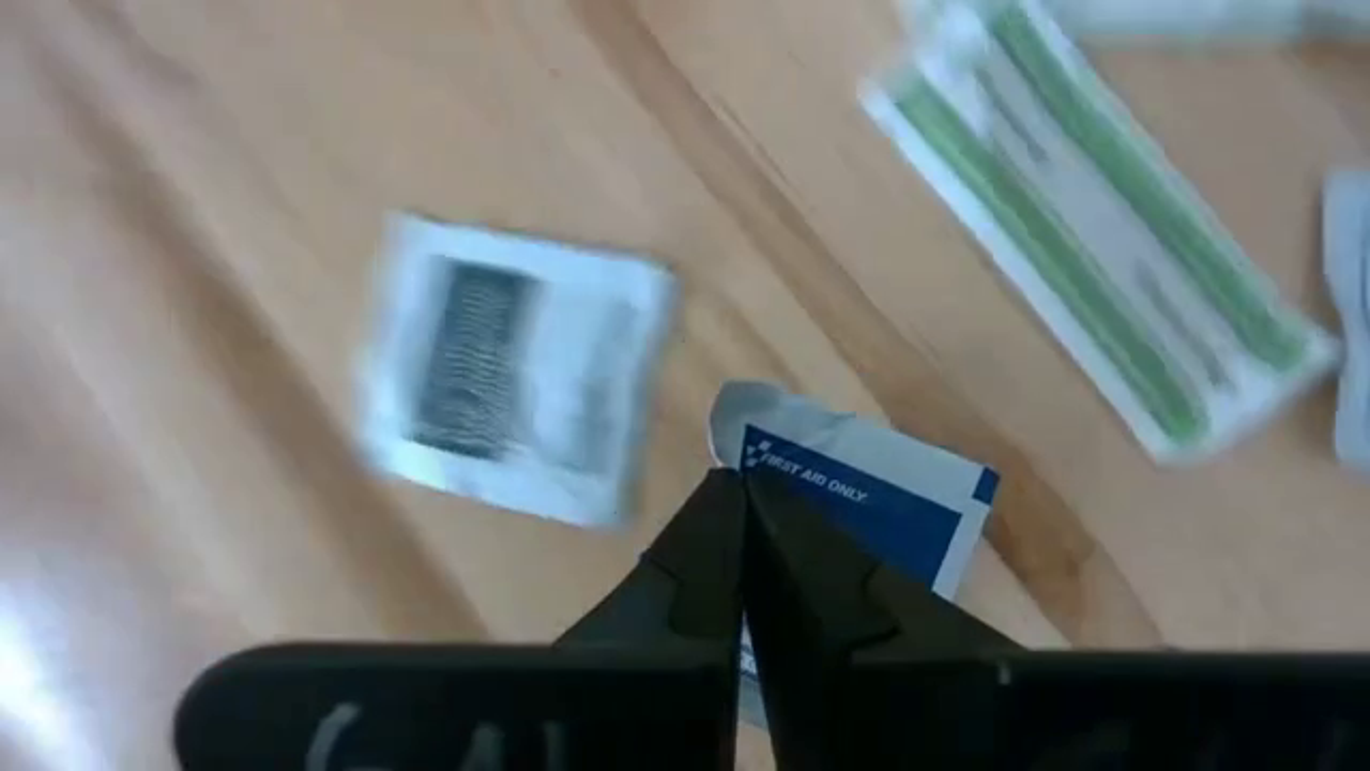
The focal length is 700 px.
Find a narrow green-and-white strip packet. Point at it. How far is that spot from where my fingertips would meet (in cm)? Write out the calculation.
Where the fingertips would meet: pixel (754, 512), depth ≈ 11.0 cm
Narrow green-and-white strip packet: pixel (1101, 234), depth ≈ 12.6 cm
Ahead = object depth - fingertip depth = 12.6 - 11.0 = 1.6 cm
Right of the fingertips ≈ 6.5 cm
Down from the fingertips ≈ -4.8 cm
Distance = √(ahead² + right² + down²) = √(1.6² + 6.5² + (-4.8)²) = 8.2 cm
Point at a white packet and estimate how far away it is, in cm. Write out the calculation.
Position in the image: (521, 320)
Opposite edges: (371, 342), (648, 398)
Apparent size = √((648 - 371)² + (398 - 342)²) = 283 px
True size ≈ 5.7 cm
Depth = focal length × true size / apparent size = 700 × 5.7 / 283 = 14.1 cm
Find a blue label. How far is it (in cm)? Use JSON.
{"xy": [895, 523], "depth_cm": 11.9}
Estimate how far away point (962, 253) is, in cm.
12.9
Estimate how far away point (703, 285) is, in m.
0.13
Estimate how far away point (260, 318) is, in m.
0.14
